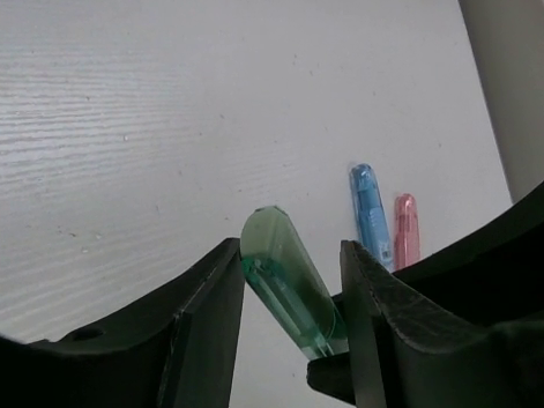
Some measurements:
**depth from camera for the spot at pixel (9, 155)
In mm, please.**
Estimated at 199 millimetres.

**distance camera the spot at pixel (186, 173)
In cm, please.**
About 25.7 centimetres.

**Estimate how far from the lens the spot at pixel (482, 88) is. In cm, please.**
It's 65.9 centimetres away.

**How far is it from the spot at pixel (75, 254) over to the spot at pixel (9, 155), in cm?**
Estimated: 5.0 centimetres.

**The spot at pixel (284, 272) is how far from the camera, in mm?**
130 millimetres or so.

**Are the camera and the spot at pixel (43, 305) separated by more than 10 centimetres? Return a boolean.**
true

